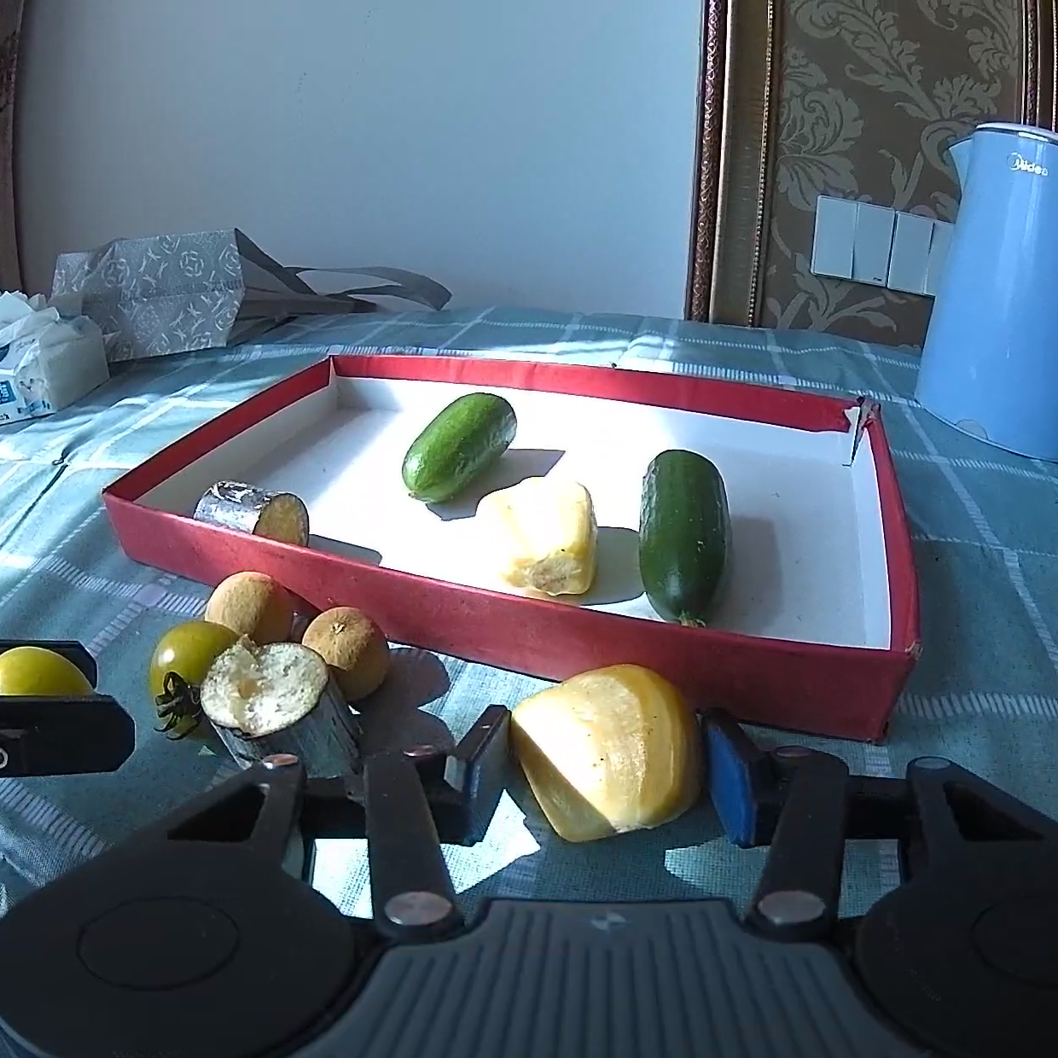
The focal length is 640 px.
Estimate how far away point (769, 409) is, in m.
0.311
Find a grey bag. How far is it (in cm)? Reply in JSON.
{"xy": [201, 290], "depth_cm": 48.0}
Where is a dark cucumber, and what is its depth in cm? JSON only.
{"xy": [685, 514], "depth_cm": 21.2}
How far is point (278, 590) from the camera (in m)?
0.187
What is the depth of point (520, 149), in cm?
61.6
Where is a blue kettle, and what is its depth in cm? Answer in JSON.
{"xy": [1021, 368], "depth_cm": 34.8}
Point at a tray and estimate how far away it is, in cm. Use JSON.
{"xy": [344, 409], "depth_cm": 35.9}
